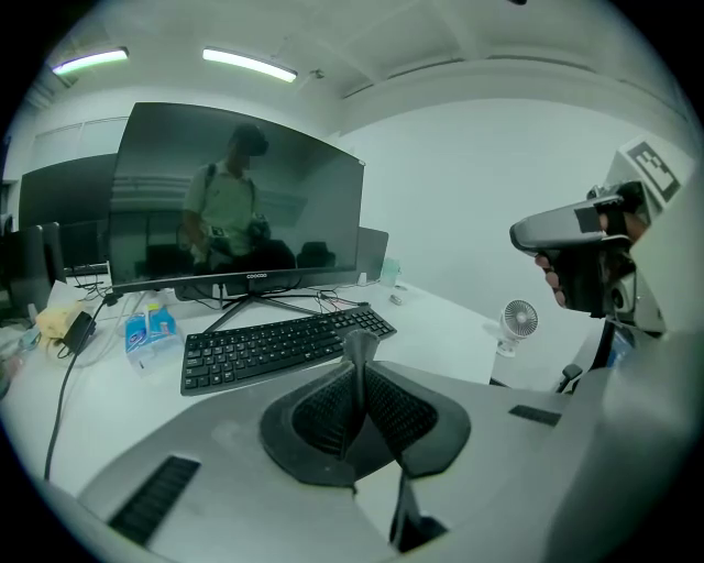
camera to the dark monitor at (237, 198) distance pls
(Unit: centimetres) 26.9 cm
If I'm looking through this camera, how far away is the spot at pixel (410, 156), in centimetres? 142.0 cm
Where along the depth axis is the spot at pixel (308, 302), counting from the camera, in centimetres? 49.6 cm
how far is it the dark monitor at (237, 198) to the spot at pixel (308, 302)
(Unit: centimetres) 33.7 cm
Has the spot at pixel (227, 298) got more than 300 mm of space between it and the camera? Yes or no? yes
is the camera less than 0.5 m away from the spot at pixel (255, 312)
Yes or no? yes
